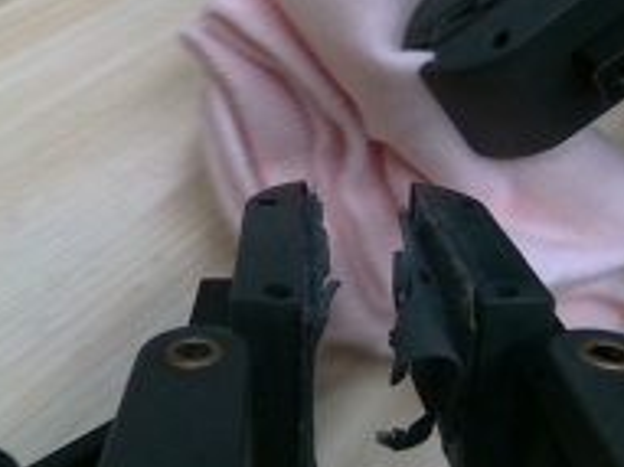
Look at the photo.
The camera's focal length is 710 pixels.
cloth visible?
Yes.

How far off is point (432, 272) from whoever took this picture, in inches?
3 inches.

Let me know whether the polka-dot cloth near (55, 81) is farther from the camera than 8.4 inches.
There isn't a polka-dot cloth in this view.

